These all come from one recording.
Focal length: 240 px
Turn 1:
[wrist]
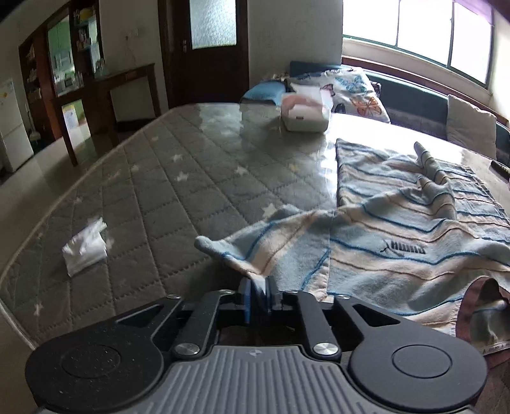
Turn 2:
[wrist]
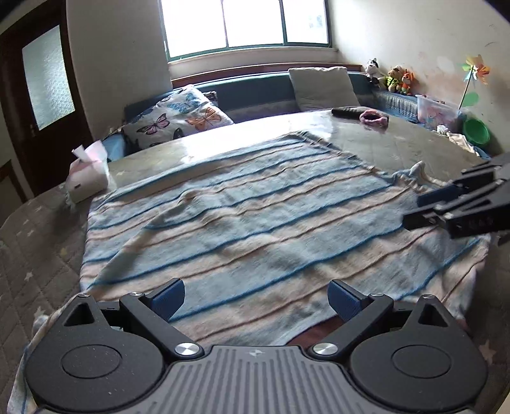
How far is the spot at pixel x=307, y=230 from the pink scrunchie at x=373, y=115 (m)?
Roughly 0.48 m.

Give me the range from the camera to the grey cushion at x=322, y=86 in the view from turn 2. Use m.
About 1.71 m from the camera.

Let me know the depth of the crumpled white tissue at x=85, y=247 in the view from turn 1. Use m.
Roughly 0.22 m.

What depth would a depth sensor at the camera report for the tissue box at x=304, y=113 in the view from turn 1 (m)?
About 0.43 m from the camera.

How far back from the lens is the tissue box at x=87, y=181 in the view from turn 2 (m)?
That's 0.35 m.

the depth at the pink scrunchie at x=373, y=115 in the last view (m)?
The pink scrunchie at x=373, y=115 in the last view sits about 0.52 m away.

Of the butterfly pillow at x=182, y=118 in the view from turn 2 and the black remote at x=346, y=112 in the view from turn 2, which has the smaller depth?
It looks like the black remote is nearer.

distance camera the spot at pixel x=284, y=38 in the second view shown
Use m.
2.17 m from the camera.

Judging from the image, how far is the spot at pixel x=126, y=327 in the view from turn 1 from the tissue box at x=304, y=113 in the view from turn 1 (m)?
Around 0.46 m, point to point.

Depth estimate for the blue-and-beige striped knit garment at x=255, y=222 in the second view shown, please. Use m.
0.25 m from the camera.

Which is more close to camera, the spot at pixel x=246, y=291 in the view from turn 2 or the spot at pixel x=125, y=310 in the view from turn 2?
That's the spot at pixel x=125, y=310 in the view from turn 2.

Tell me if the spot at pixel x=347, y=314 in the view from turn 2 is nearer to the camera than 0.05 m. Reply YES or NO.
NO

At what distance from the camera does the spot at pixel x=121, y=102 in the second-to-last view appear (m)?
Around 2.07 m.

